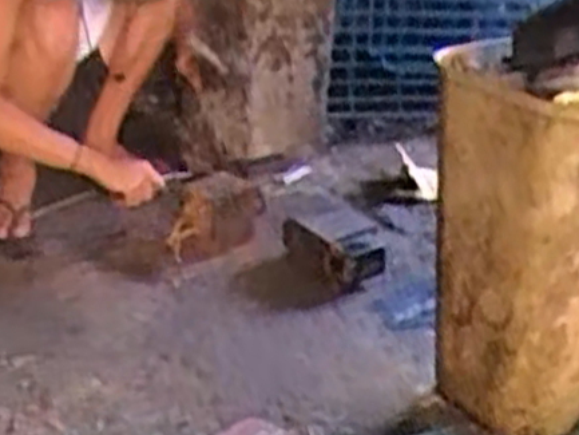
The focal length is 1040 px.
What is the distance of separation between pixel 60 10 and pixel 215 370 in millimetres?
747

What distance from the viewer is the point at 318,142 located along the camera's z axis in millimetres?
2313

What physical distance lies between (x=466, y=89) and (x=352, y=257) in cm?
51.7

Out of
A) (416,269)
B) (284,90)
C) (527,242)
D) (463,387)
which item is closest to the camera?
(527,242)

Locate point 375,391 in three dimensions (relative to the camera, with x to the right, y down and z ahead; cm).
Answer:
(12.9, 26.2, 157.3)

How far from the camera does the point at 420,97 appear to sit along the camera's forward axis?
2396 mm

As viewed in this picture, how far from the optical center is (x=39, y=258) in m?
1.80

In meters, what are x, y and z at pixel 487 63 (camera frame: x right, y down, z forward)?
(0.251, -0.195, 1.332)

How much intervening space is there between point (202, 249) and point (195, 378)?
391 millimetres

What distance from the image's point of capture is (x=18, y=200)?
2.04 meters

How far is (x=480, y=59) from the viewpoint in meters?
1.34

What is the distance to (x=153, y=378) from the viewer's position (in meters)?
1.51

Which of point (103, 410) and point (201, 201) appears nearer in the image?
point (103, 410)

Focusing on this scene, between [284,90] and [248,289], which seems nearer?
[248,289]

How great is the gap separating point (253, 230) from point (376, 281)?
0.25m

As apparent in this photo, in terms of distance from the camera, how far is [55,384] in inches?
59.23

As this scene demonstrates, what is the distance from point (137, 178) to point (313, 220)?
332 millimetres

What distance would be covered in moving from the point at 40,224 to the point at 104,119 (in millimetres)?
277

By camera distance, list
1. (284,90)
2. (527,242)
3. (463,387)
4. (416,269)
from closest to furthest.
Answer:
1. (527,242)
2. (463,387)
3. (416,269)
4. (284,90)

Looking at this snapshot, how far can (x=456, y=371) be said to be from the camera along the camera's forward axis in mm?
1399

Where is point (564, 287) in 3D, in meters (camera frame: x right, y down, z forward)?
(0.336, 0.085, 1.286)

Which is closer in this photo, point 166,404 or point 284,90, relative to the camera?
point 166,404

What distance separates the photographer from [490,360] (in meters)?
1.38
